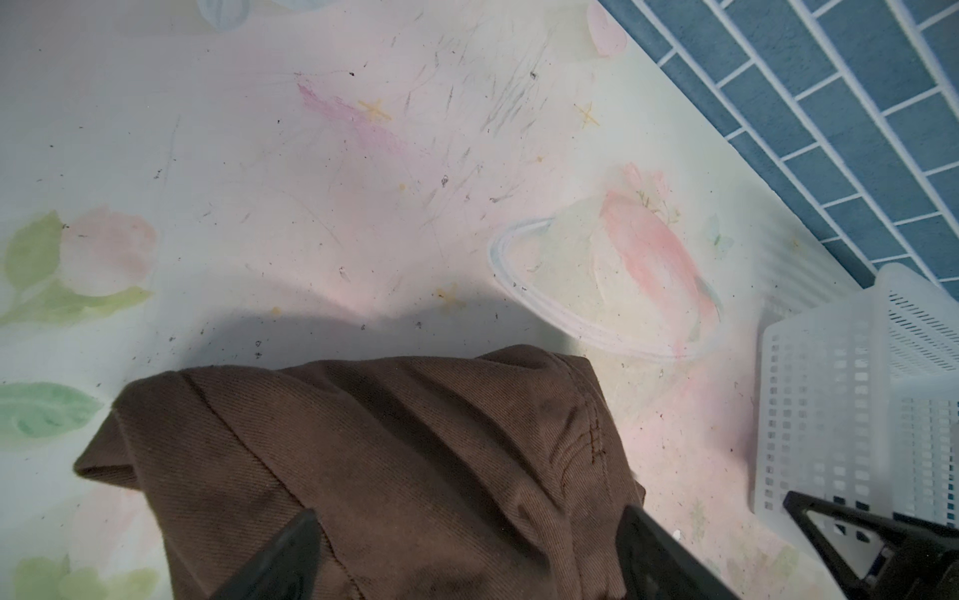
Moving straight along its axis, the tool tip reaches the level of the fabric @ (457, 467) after 6 cm.
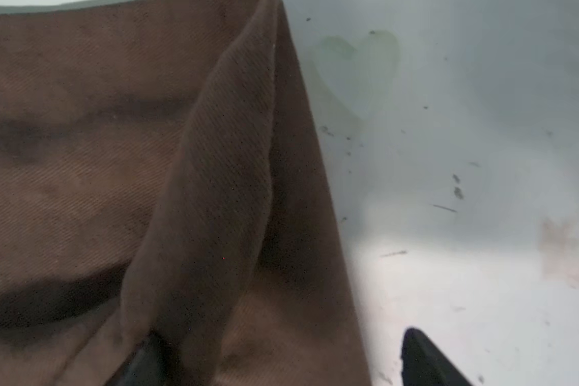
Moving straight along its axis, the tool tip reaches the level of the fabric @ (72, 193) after 5 cm.
